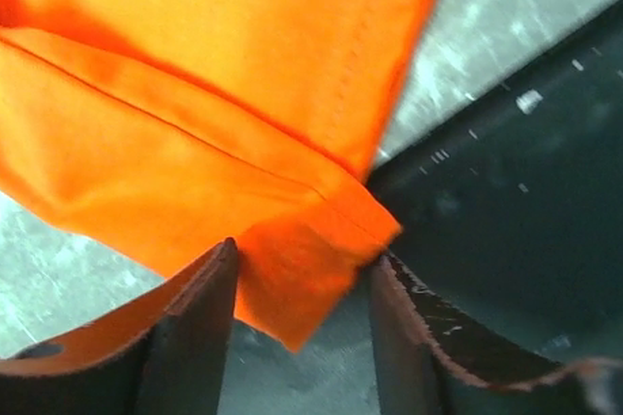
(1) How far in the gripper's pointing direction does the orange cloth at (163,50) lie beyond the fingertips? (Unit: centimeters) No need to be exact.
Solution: Roughly 4cm
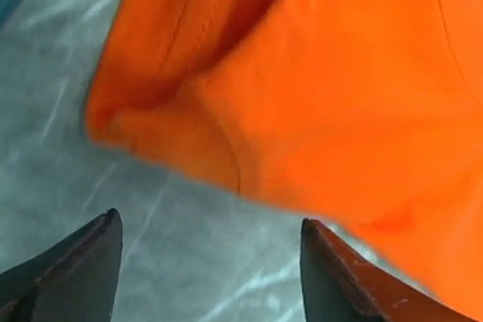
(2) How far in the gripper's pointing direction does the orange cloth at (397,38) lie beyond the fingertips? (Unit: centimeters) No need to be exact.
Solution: Roughly 8cm
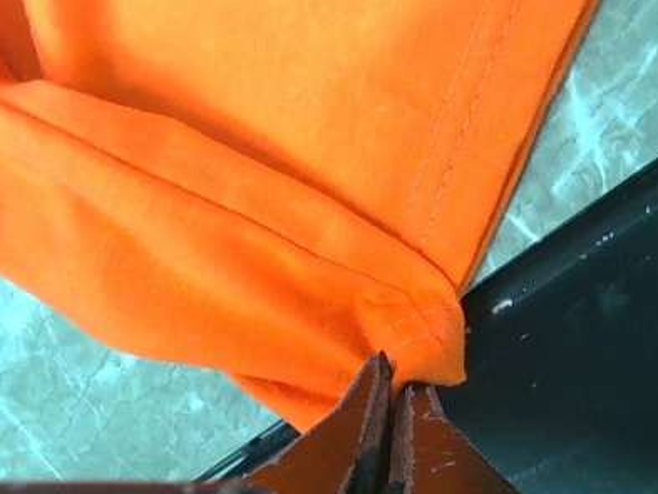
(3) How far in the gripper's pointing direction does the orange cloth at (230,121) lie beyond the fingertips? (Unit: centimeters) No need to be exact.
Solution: Roughly 4cm
